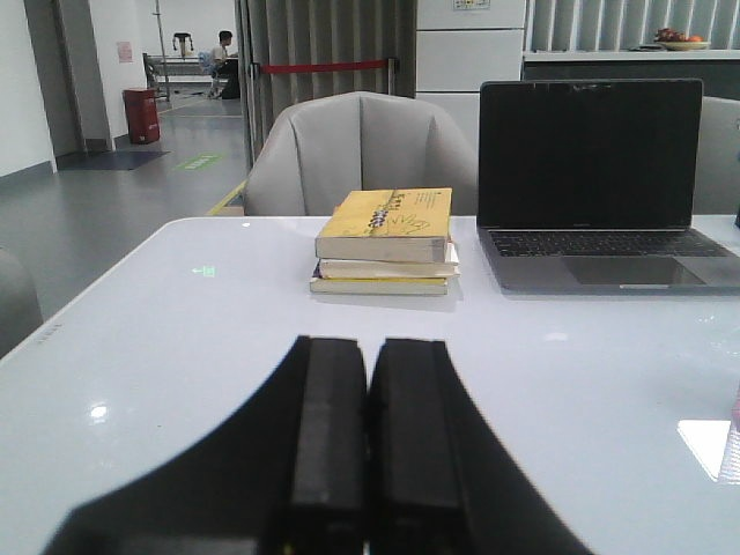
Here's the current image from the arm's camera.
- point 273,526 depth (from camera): 6.6 cm
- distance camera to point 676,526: 32.8 cm
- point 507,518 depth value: 7.0 cm
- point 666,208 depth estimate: 80.3 cm
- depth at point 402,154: 115.7 cm
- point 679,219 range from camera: 80.5 cm
